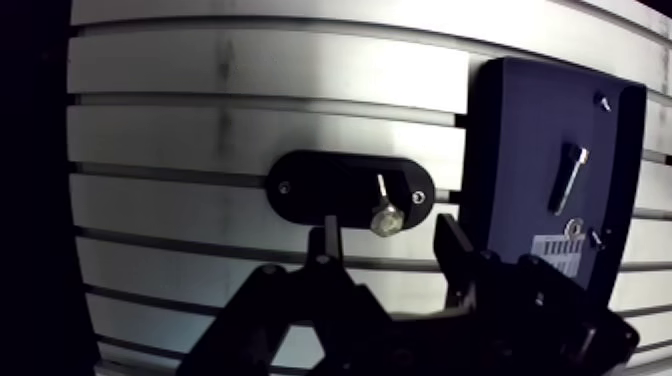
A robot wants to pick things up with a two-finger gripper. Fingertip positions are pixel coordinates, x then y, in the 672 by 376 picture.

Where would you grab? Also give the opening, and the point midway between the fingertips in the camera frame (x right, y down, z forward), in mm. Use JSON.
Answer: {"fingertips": [[547, 158], [580, 188]], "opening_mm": 40, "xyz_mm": [167, -12, 225]}

